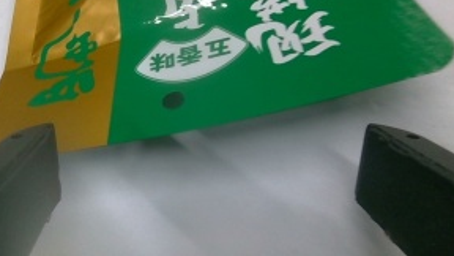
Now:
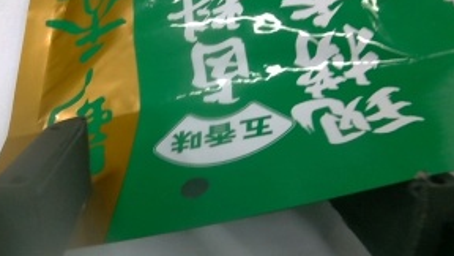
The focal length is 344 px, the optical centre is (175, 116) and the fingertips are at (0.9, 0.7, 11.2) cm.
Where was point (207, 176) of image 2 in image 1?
[182, 90]
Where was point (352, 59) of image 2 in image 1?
out of view
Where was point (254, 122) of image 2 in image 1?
[216, 43]
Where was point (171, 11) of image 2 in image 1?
out of view
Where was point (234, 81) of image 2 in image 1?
[199, 10]
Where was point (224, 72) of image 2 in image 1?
[192, 3]
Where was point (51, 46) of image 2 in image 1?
out of view
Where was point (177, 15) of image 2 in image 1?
out of view
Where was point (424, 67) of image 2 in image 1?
out of view
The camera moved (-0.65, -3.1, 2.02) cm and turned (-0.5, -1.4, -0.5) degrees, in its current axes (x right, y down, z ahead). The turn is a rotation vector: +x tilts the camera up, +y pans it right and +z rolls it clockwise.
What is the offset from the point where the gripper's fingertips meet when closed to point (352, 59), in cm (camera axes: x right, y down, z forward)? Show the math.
In image 1: out of view, so can't triangulate
Depth ≈ 10.5 cm
Right of the camera = (x - centre x) · depth / focal length = (352 - 175) · 10.5 / 344 = 5.4 cm
Down from the camera = (y - centre y) · depth / focal length = (59 - 116) · 10.5 / 344 = -1.7 cm
From the fingertips = (right, down, depth) - fingertips = (5.4, -1.7, 10.5) - (0.9, 0.7, 11.2) = (4.5, -2.4, -0.7) cm
Between the fingers? no
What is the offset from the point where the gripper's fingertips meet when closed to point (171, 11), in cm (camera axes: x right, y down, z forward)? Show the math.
In image 1: out of view, so can't triangulate
Depth ≈ 13.0 cm
Right of the camera = (x - centre x) · depth / focal length = (171 - 175) · 13.0 / 344 = -0.2 cm
Down from the camera = (y - centre y) · depth / focal length = (11 - 116) · 13.0 / 344 = -4.0 cm
From the fingertips = (right, down, depth) - fingertips = (-0.2, -4.0, 13.0) - (0.9, 0.7, 11.2) = (-1.1, -4.7, 1.8) cm
Between the fingers? no
